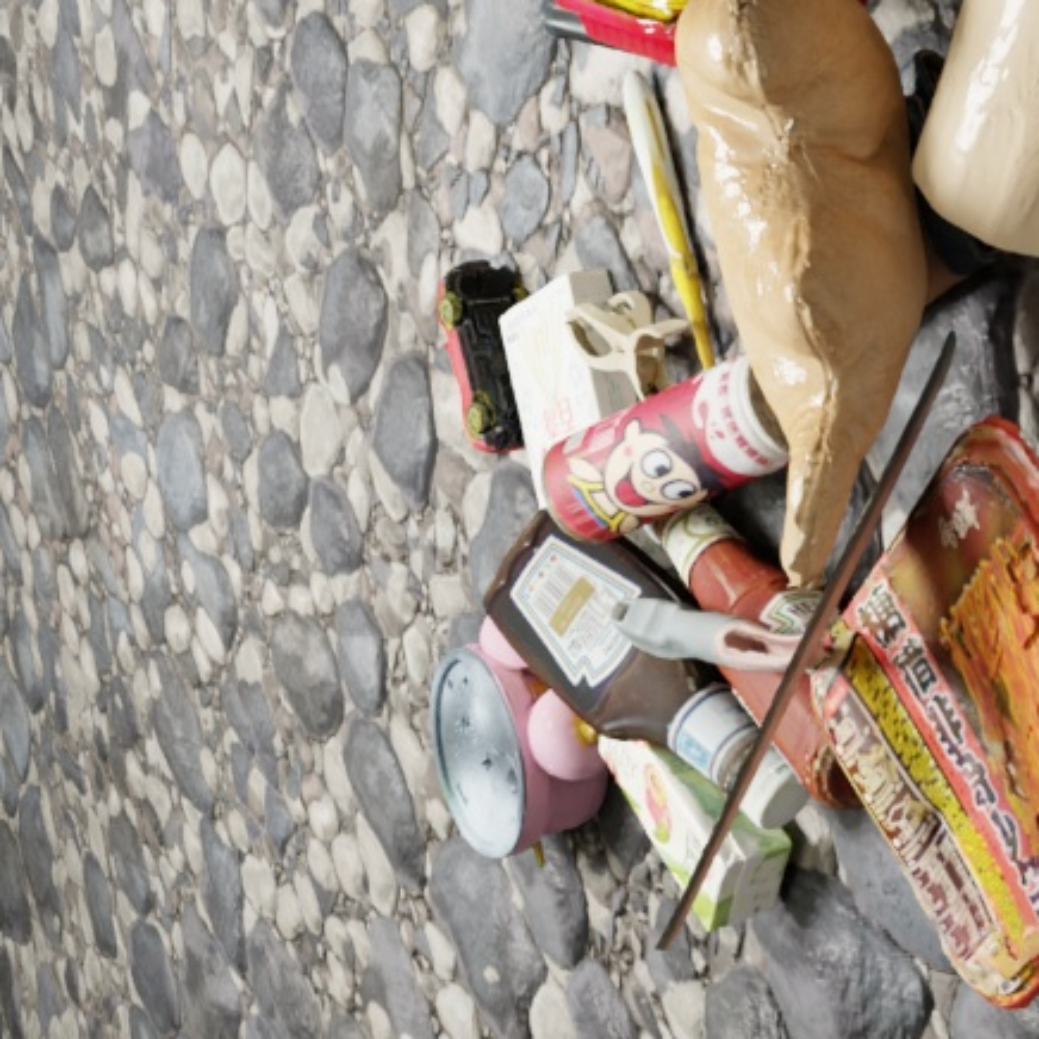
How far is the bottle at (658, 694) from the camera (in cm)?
103.4
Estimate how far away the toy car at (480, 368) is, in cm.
118.0
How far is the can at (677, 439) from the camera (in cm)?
98.9
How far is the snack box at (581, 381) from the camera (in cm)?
112.8
